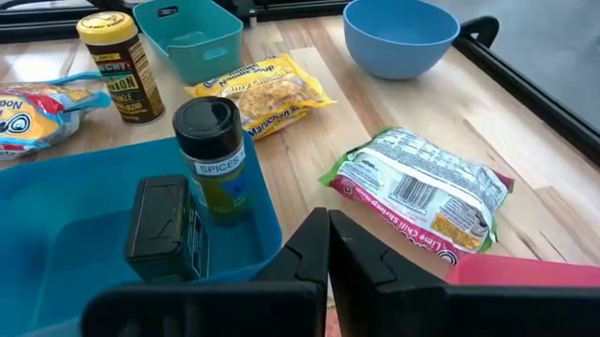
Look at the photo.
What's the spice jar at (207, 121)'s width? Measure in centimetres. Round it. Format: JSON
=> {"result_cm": 4}
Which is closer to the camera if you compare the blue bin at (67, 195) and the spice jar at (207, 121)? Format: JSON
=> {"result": "spice jar"}
